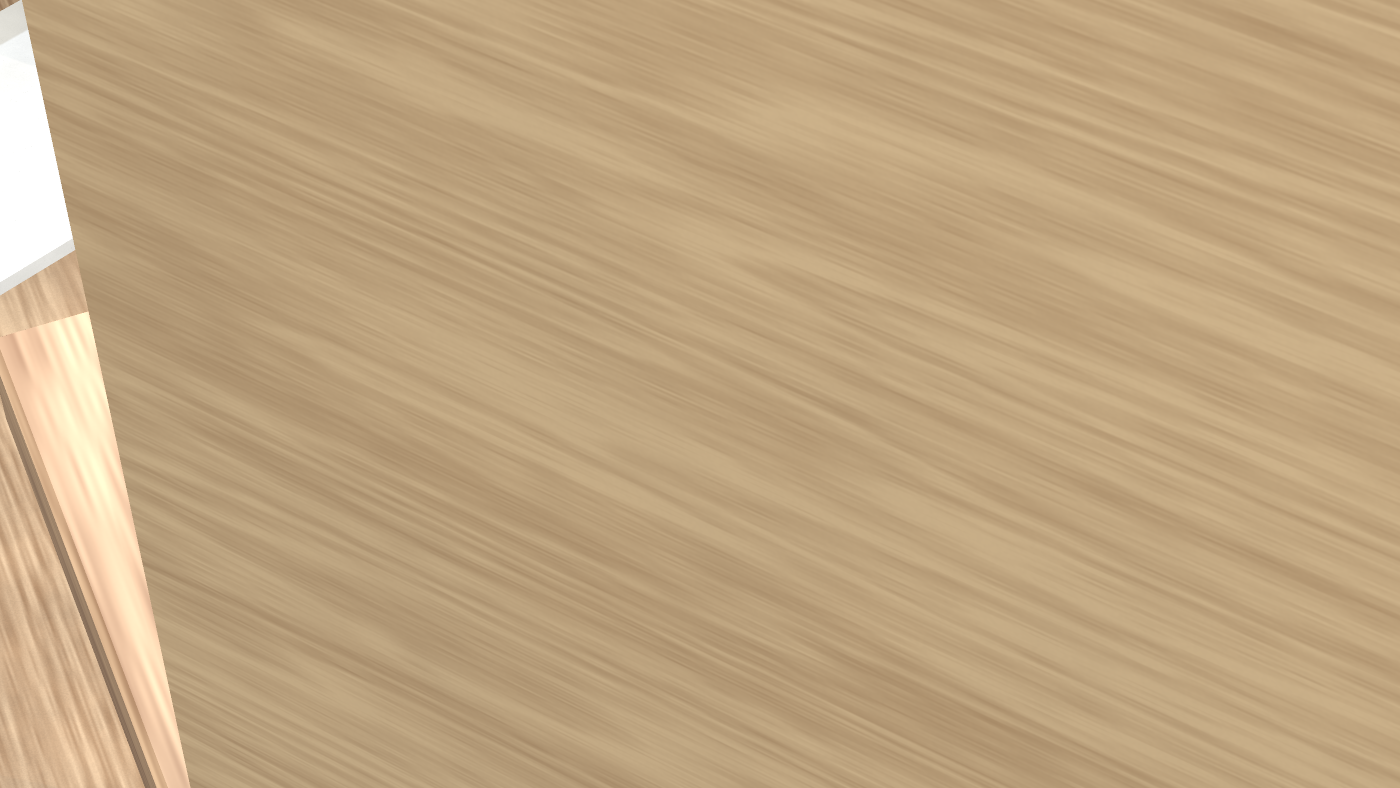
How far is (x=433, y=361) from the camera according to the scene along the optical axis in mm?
545

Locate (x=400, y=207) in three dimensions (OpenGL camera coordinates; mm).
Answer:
(-45, 28, -524)

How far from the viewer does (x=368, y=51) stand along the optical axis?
0.505 metres

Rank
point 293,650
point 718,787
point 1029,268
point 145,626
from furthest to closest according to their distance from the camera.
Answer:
point 145,626 → point 293,650 → point 718,787 → point 1029,268

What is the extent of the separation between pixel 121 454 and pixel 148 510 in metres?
0.013

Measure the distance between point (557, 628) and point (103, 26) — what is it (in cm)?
12.2

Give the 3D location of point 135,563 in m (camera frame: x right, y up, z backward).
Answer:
(-0.124, -0.037, -0.769)

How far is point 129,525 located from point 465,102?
0.302m

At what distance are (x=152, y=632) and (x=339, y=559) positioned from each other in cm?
16.8

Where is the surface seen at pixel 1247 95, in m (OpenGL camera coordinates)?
(0.065, 0.035, -0.413)

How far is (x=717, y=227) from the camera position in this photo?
0.485 metres

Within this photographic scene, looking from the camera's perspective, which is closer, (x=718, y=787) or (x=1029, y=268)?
(x=1029, y=268)

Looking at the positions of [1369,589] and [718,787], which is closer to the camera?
[1369,589]

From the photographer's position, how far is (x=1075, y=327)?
45.5cm

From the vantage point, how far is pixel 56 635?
161.5 cm

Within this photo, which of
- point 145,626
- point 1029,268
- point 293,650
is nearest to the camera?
point 1029,268

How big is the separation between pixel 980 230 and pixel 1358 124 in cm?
6.3

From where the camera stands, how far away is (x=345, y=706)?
629mm

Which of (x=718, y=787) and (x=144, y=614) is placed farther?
(x=144, y=614)

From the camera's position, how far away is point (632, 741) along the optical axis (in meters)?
0.581

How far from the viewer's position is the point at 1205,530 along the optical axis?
1.528 ft

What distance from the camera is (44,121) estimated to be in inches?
73.49

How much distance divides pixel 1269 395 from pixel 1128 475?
0.102ft
